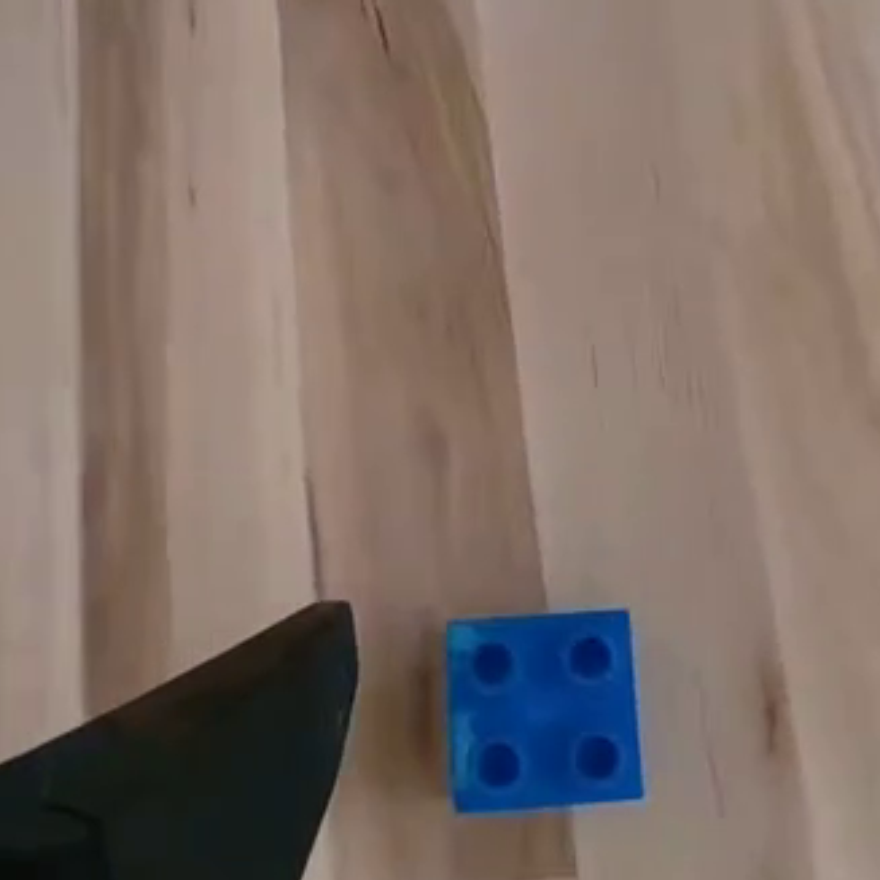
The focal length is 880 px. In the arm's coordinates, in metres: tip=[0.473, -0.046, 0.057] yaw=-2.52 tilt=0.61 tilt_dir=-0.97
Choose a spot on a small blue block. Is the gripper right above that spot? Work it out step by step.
Small blue block: at (542, 706)
Where the gripper would land: (632, 655)
Offset right in the picture ≈ -0.015 m
Offset up in the picture ≈ -0.009 m
Picture right, in the arm's axes = (cos(yaw), sin(yaw)) = (cos(-2.52), sin(-2.52)) = (-0.813, -0.582)
Picture up, in the arm's axes = (-sin(yaw), cos(yaw)) = (0.582, -0.813)
Move = offset right × picture right + offset up × picture up = -0.015 × (-0.813, -0.582) + (-0.009) × (0.582, -0.813) = (0.007, 0.016) m
Target = tip + move = (0.473, -0.046) + (0.007, 0.016) = (0.480, -0.030) m
Length of the move = √(0.007² + 0.016²) = 0.017 m
Lined up (within 0.02 m)? 0.017 < 0.02, so yes
